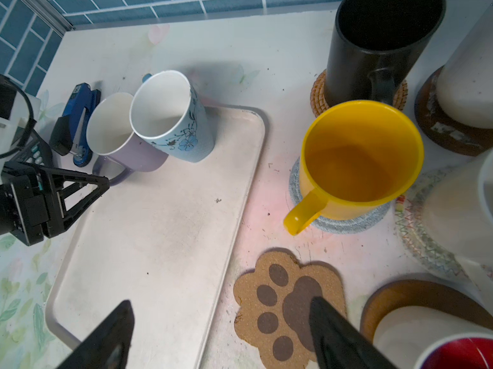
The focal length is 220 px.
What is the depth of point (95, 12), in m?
0.533
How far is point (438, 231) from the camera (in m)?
0.185
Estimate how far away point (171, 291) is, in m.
0.293
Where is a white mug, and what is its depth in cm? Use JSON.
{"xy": [472, 204], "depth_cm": 13.8}
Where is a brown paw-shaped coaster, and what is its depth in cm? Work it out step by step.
Position in the image: (274, 292)
Edges: (257, 348), (313, 264)
Apparent size = √((313 - 257)² + (348 - 264)²) = 101 px
Real size ≈ 10.7 cm
Depth = focal length × real size / apparent size = 220 × 10.7 / 101 = 23.3 cm
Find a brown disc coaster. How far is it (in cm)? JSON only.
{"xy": [319, 105], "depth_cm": 28.9}
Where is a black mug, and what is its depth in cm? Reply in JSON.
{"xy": [387, 18], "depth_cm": 22.0}
